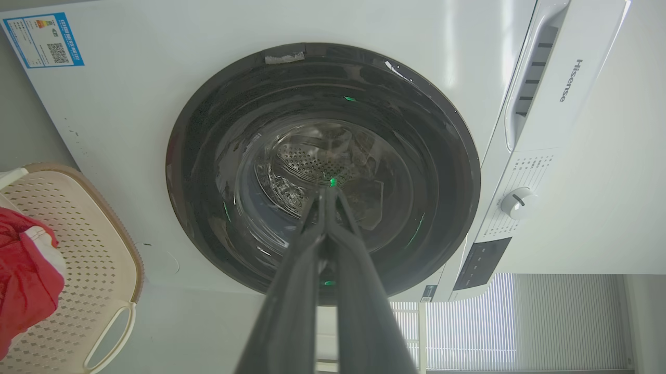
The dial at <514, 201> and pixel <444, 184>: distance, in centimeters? Approx. 17.5 cm.
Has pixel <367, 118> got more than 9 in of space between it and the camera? Yes.
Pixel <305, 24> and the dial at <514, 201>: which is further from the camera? The dial at <514, 201>.
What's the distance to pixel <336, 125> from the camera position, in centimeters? Approx. 41.0 cm.
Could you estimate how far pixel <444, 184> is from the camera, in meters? Approx. 0.398 m.
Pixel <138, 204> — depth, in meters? Approx. 0.494 m.
